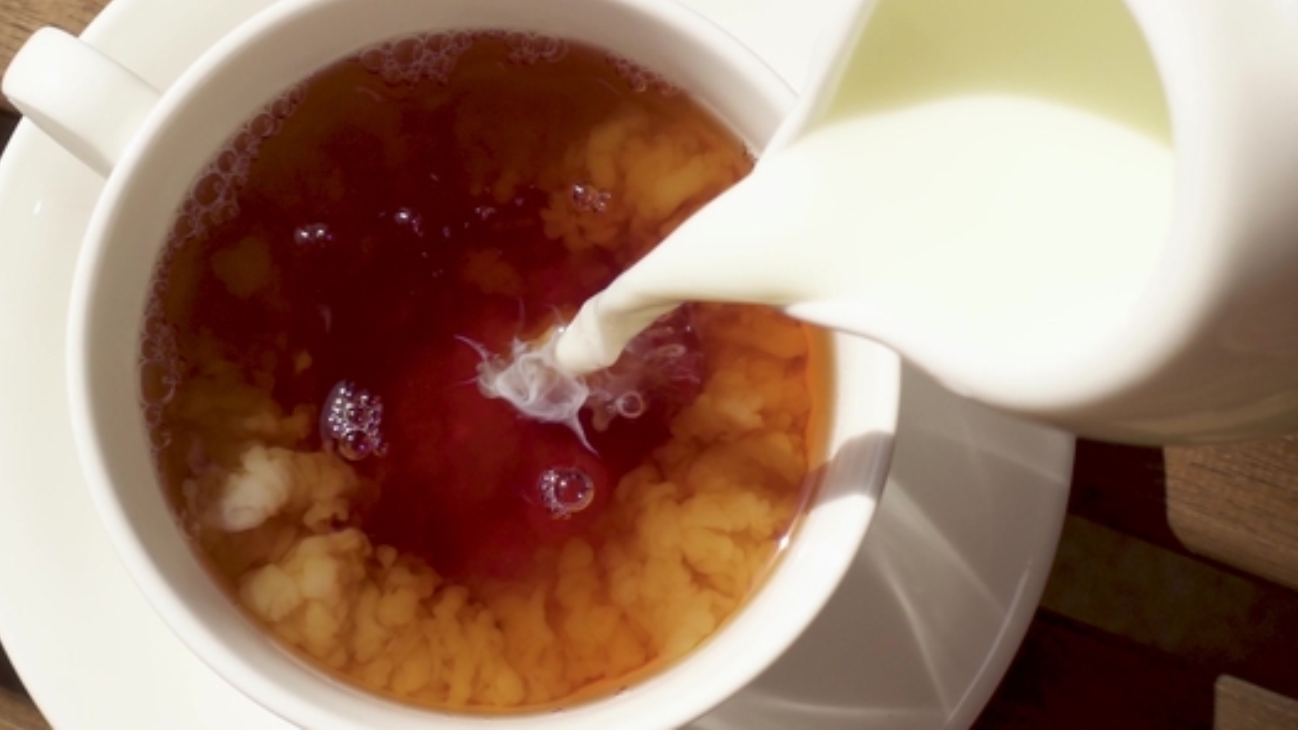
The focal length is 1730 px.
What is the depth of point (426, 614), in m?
0.23
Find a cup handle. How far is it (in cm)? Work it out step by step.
Pixel: (77, 97)
Opposite edges: (18, 53), (132, 137)
Apparent span = √((132 - 18)² + (137 - 53)²) = 142 px
True span ≈ 1.6 cm
Depth = focal length × true span / apparent span = 1730 × 1.6 / 142 = 19.5 cm
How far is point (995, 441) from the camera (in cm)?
22.9
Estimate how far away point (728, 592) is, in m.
0.23
